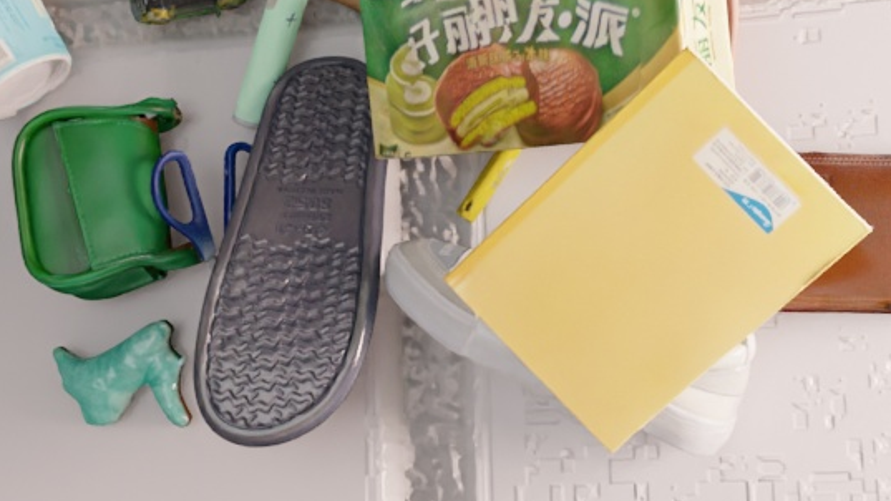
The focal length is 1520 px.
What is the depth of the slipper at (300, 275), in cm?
100.2
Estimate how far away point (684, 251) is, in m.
0.862
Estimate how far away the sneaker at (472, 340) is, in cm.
93.7
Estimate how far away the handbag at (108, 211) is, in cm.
105.3
